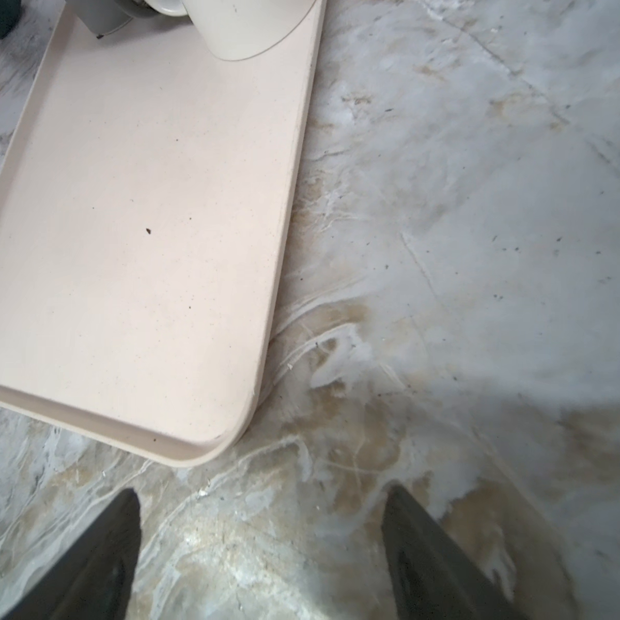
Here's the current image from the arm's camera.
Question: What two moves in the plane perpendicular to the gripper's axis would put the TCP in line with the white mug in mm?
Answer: 13 mm left and 134 mm up.

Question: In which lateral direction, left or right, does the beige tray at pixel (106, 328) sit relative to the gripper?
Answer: Left for the beige tray.

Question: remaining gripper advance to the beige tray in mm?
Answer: Roughly 117 mm.

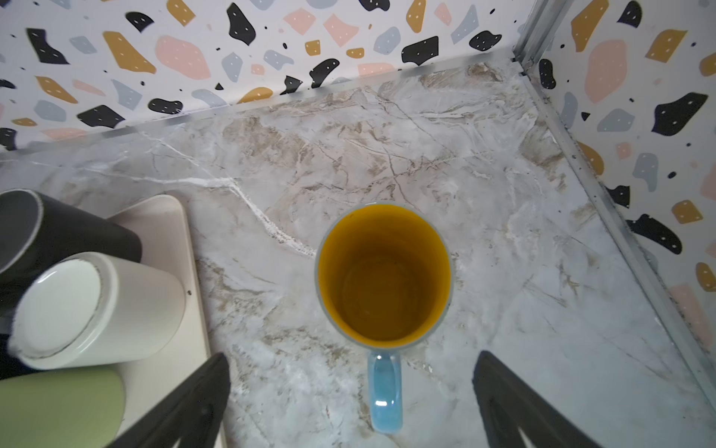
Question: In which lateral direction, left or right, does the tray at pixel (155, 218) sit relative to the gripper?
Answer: Left for the tray.

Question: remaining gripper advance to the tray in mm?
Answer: Roughly 215 mm.

